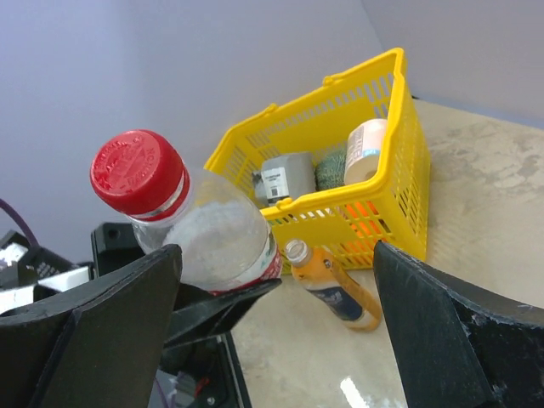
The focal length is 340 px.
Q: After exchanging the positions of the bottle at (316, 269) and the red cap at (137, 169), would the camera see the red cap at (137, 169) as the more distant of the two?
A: Yes.
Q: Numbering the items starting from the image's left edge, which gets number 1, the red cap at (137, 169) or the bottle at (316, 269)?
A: The red cap.
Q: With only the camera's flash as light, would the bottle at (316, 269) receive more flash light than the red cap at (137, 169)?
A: No.
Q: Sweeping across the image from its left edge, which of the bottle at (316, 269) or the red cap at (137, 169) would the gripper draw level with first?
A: The red cap.
